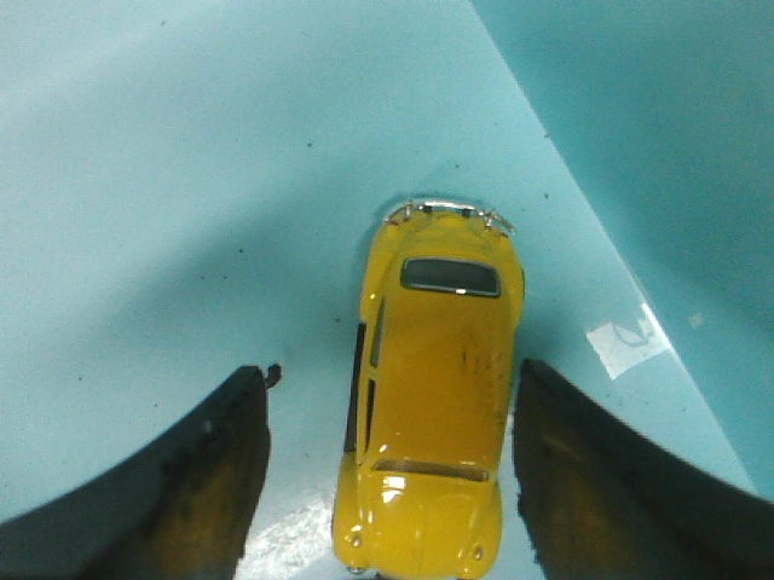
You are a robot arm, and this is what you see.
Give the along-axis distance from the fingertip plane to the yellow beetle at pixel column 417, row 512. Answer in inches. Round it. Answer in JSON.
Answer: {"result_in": 1}
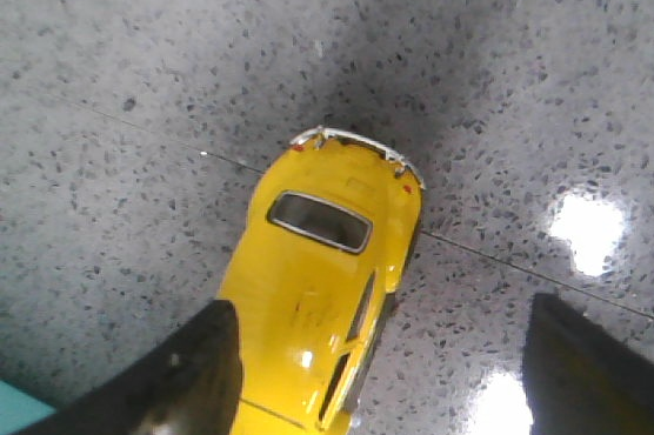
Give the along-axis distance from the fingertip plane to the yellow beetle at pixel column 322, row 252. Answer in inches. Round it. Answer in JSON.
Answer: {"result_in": 1}
